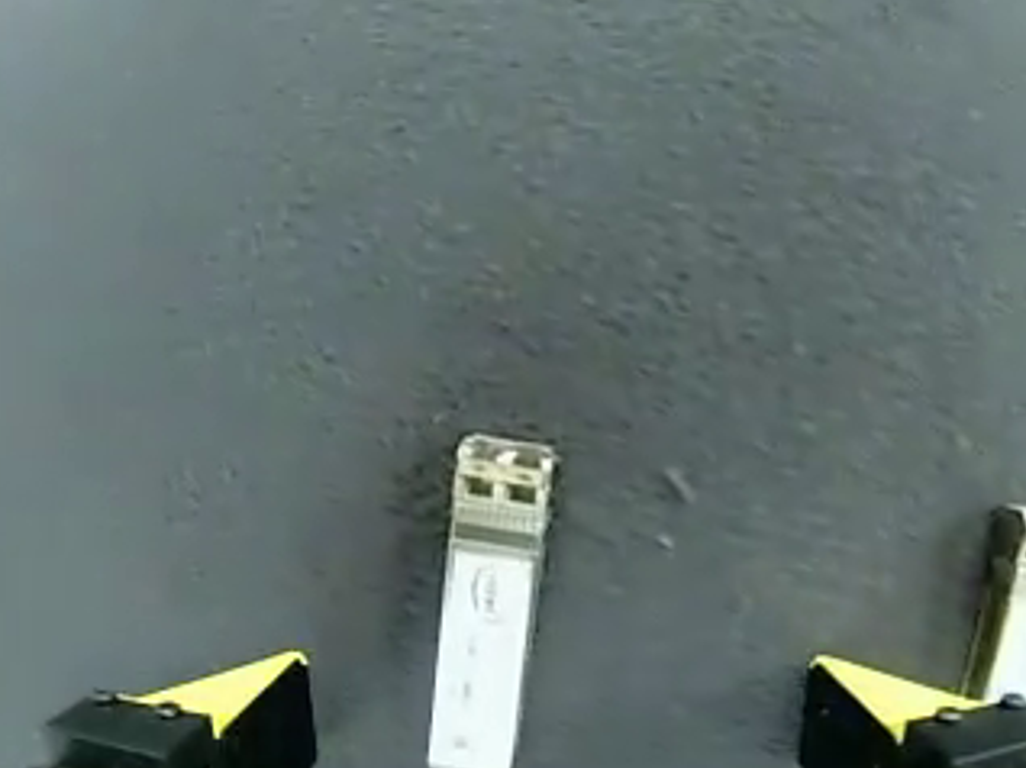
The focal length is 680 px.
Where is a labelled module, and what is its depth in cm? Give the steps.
Position in the image: (498, 475)
Endpoints: (442, 604), (532, 614)
Apparent size = √((532 - 442)² + (614 - 604)²) = 91 px
True size ≈ 1.4 cm
Depth = focal length × true size / apparent size = 680 × 1.4 / 91 = 10.5 cm
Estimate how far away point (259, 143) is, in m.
0.106
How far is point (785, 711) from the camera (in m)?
0.099
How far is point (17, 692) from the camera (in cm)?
10.9
